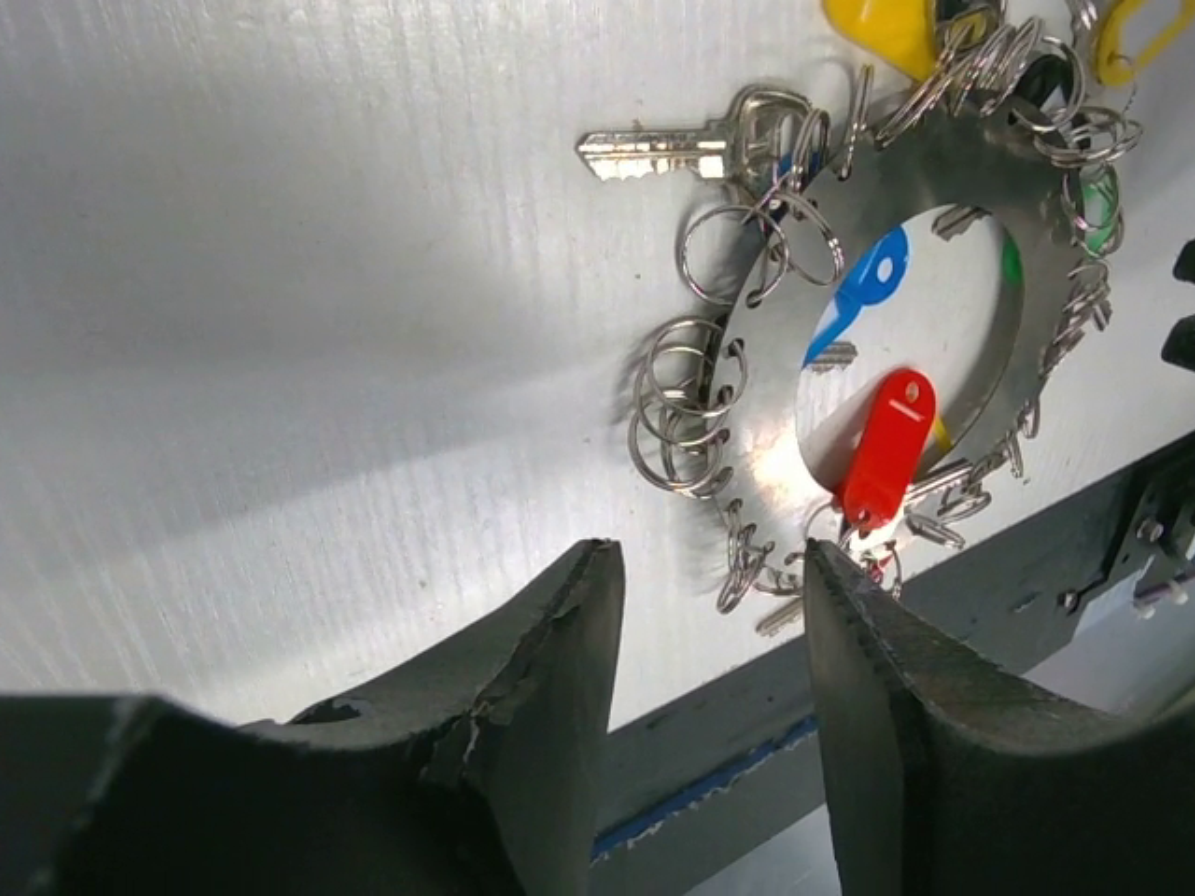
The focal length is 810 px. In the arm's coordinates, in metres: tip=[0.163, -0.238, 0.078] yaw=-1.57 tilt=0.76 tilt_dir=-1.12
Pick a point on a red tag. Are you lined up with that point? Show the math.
Red tag: at (902, 411)
Where the gripper would land if lowered vertically: (567, 448)
Gap right in the image ≈ 0.101 m
Gap up in the image ≈ -0.021 m (measured in the arm's xy plane; from this camera angle, the point appears above the landing spot)
Image right, in the arm's axes = (cos(yaw), sin(yaw)) = (cos(-1.57), sin(-1.57)) = (0.001, -1.000)
Image up, in the arm's axes = (-sin(yaw), cos(yaw)) = (1.000, 0.001)
Move = gap right × image right + gap up × image up = 0.101 × (0.001, -1.000) + (-0.021) × (1.000, 0.001) = (-0.021, -0.101) m
Goal = tip + move = (0.163, -0.238) + (-0.021, -0.101) = (0.142, -0.339) m
Length of the move = √((-0.021)² + (-0.101)²) = 0.103 m
Lined up (within 0.02 m)? 0.103 ≥ 0.02, so no
